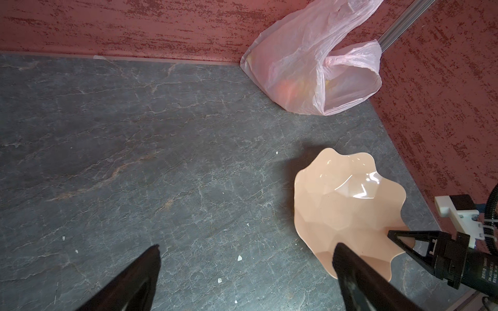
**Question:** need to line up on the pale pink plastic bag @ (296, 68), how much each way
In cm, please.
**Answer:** 10.7 to the right, then 7.5 up

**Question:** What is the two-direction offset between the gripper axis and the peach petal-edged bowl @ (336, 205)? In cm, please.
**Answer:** 22.1 to the right, then 20.6 down

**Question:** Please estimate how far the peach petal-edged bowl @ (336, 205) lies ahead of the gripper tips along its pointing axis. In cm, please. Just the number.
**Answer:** 26.4

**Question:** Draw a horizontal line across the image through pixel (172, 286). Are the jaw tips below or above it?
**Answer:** above

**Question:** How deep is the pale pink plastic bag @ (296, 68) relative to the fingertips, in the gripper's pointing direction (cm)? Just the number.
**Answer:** 33.7

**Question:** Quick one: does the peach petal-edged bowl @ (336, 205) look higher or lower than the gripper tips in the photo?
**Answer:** higher

